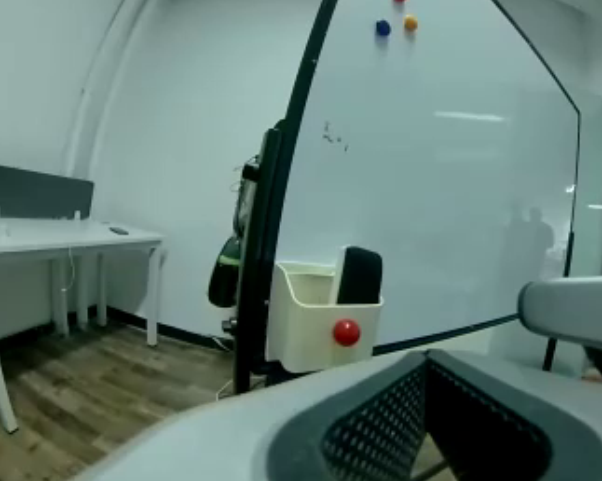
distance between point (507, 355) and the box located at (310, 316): 1984 mm
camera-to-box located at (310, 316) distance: 313 mm
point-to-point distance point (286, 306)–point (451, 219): 382 mm
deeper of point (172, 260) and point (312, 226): point (172, 260)
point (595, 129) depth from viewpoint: 1232 mm
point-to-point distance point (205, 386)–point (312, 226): 1622 mm
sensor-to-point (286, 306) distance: 333 mm
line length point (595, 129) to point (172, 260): 3294 mm
